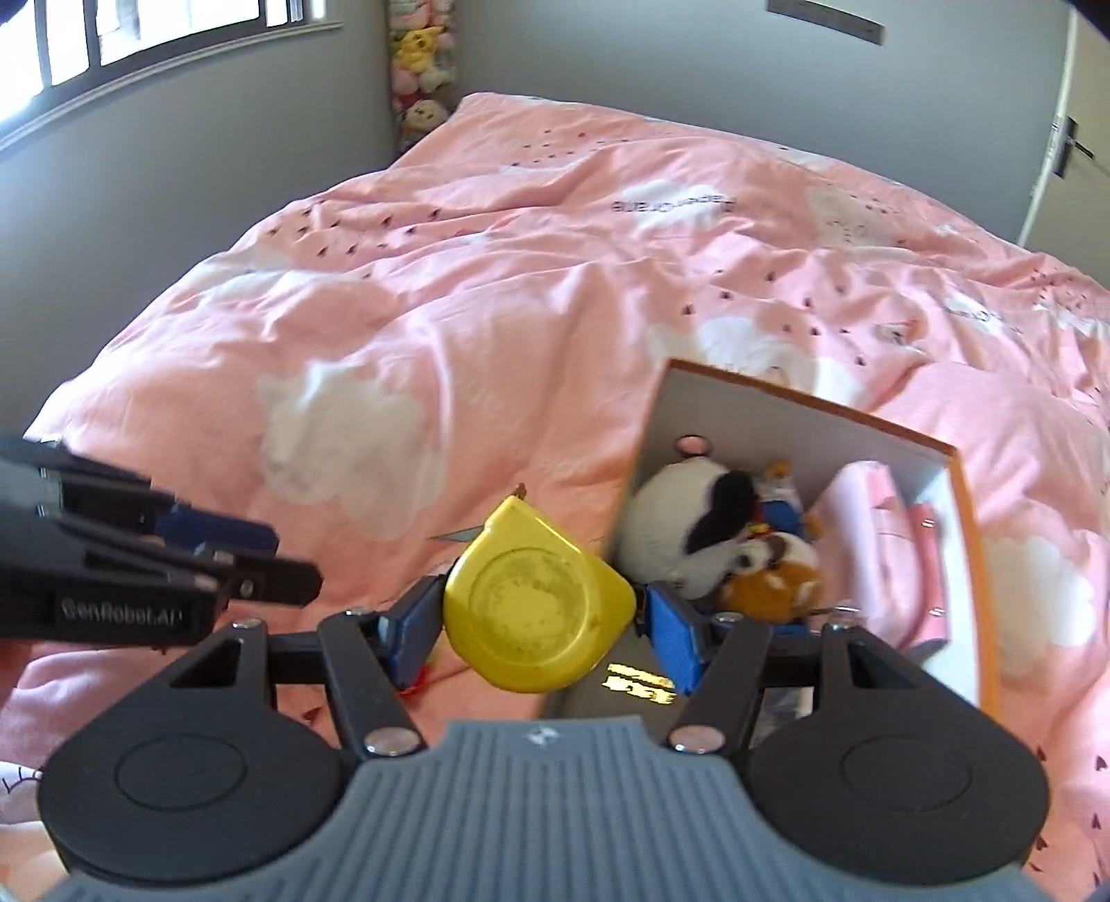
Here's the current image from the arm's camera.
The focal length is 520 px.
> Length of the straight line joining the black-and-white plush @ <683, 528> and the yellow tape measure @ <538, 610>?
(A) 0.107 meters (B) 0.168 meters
B
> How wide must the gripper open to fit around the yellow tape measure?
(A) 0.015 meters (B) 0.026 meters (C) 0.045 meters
C
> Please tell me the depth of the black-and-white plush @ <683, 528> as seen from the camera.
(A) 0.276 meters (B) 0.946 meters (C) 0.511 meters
A
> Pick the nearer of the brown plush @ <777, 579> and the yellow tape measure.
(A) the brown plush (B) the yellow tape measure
B
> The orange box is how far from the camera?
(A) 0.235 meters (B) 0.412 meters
A
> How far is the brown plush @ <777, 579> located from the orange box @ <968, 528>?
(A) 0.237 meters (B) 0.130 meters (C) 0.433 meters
B
